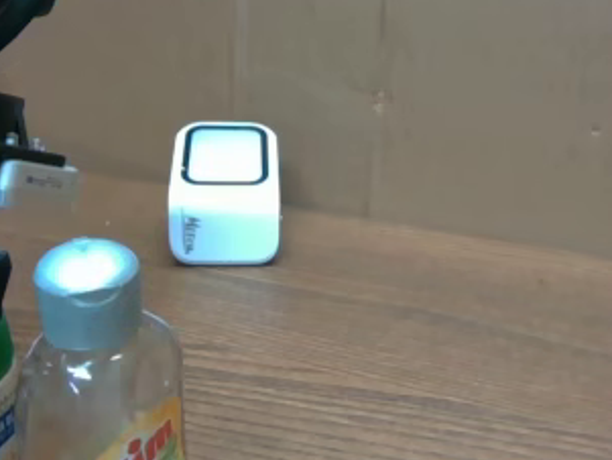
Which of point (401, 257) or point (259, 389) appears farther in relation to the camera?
point (401, 257)

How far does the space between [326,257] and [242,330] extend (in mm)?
133

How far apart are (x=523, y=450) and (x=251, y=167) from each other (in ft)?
1.034

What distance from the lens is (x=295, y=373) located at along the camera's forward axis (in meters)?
0.423

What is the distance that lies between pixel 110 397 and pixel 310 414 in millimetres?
189

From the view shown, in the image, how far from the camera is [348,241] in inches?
23.91

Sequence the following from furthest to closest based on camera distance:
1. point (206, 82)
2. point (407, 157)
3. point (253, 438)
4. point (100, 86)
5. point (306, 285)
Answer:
1. point (100, 86)
2. point (206, 82)
3. point (407, 157)
4. point (306, 285)
5. point (253, 438)

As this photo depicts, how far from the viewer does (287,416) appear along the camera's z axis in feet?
1.267

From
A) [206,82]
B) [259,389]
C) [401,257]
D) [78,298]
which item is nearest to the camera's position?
[78,298]

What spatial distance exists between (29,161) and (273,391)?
7.65 inches

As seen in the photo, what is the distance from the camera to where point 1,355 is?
1.028 feet

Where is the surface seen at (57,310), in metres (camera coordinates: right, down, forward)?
(-0.078, 0.026, 0.213)

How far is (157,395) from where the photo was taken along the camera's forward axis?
0.227 m

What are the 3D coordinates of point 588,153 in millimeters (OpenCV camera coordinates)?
(247, -66, 563)

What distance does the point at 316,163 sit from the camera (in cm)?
66.0

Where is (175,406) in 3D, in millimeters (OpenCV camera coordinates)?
(-46, 63, 236)

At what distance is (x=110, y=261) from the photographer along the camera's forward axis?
0.726 feet

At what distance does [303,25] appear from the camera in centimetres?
61.2

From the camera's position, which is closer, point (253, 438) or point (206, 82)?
point (253, 438)

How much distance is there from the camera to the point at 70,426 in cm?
21.6

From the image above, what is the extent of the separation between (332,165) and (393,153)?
0.209 ft

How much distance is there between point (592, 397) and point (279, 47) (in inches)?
16.18

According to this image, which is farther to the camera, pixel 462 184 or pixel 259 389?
pixel 462 184
